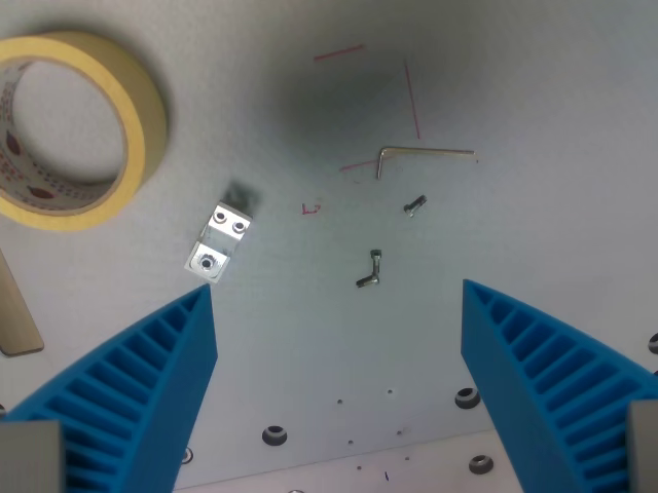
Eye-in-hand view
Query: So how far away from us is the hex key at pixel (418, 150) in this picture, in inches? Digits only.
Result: 14.5
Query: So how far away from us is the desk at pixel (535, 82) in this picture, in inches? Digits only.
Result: 14.0
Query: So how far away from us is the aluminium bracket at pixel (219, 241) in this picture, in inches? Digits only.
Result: 14.2
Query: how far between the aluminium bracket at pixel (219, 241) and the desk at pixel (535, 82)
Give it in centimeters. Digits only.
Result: 20.2
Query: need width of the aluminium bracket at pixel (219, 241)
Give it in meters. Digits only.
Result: 0.021
